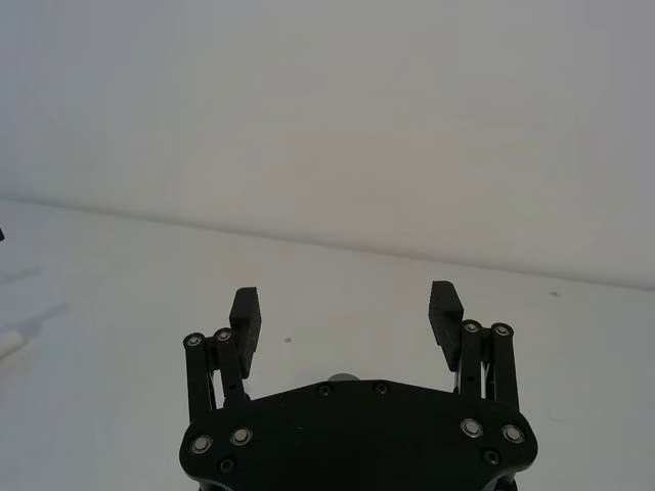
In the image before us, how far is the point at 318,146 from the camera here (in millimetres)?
561

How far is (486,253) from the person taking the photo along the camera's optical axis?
0.58 metres

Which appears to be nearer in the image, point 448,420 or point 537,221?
point 448,420

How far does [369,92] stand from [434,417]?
465 mm

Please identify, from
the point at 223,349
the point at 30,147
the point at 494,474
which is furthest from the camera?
the point at 30,147

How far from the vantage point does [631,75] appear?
0.43 metres

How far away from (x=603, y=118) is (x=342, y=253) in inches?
14.23

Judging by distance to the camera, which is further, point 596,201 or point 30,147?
point 30,147

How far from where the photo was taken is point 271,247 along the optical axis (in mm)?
602

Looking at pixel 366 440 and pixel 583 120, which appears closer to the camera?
pixel 366 440

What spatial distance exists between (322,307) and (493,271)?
257mm

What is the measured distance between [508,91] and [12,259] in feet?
2.19

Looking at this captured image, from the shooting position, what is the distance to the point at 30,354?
366 millimetres

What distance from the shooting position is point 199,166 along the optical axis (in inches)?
24.76

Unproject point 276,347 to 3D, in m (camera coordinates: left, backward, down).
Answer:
(0.052, -0.399, 0.101)

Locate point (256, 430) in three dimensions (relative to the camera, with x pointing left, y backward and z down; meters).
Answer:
(0.020, -0.107, 0.050)

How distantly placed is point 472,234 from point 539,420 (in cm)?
29.8

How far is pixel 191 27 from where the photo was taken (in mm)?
521

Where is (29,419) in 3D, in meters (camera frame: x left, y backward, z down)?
(0.227, -0.300, 0.132)

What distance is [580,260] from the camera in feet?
1.80

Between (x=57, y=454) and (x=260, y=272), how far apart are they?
29.7cm

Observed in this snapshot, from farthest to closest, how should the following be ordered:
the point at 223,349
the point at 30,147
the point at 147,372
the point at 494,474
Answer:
the point at 30,147
the point at 147,372
the point at 223,349
the point at 494,474

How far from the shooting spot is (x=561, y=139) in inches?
18.86
